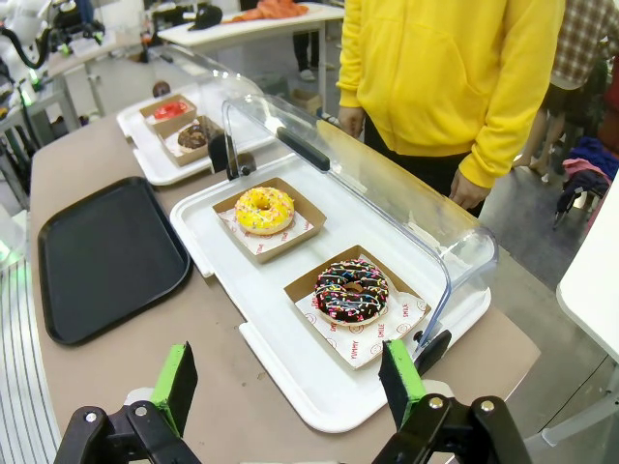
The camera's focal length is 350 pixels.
> quick q: point [24, 77] under 26 inches from the cam? Yes or no?
no
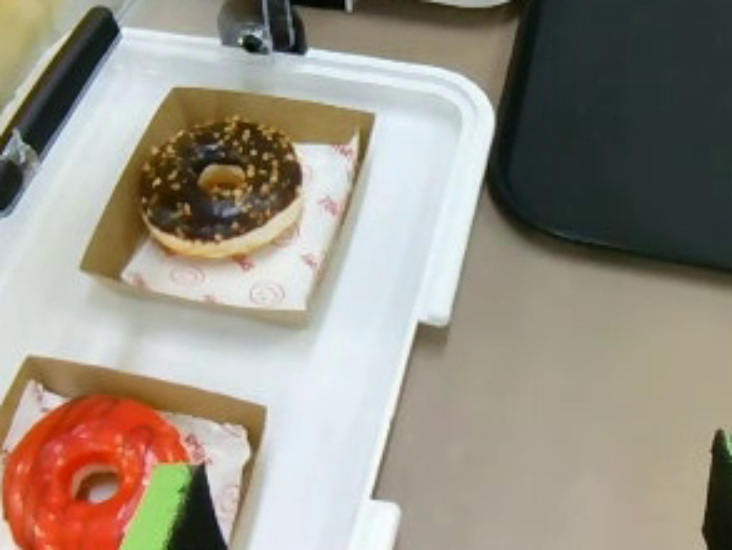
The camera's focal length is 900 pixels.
> quick q: point [508, 88] under 10 inches from the cam? Yes or no?
no
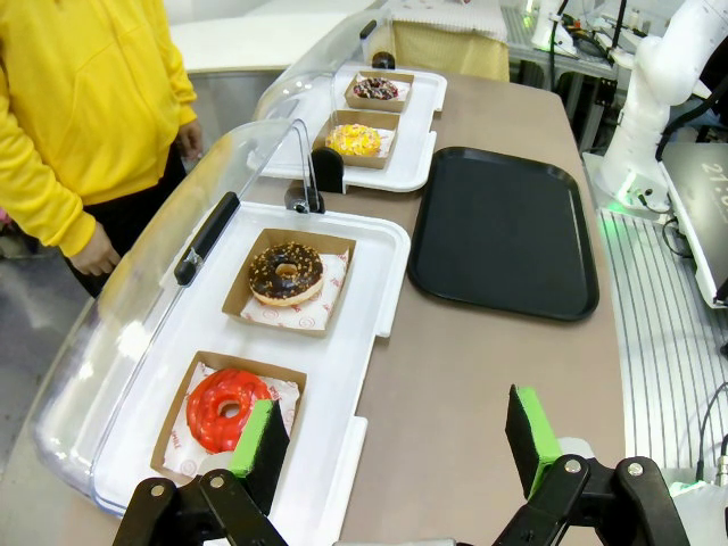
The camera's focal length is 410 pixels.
> quick q: point [147, 191] under 10 inches from the cam? Yes or no?
no
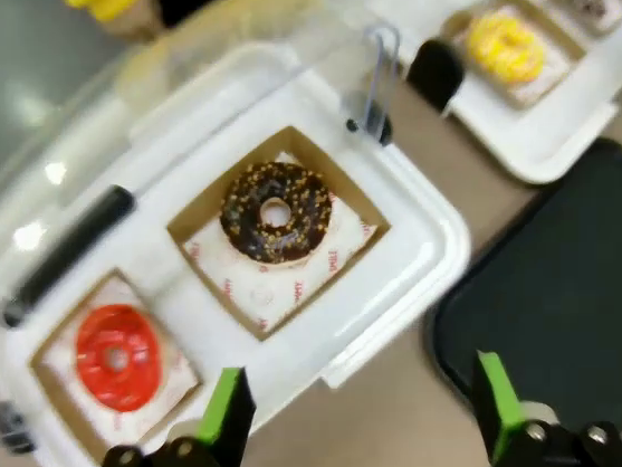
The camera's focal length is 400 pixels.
> quick q: point [267, 430] under 30 inches from the cam? Yes or no?
yes
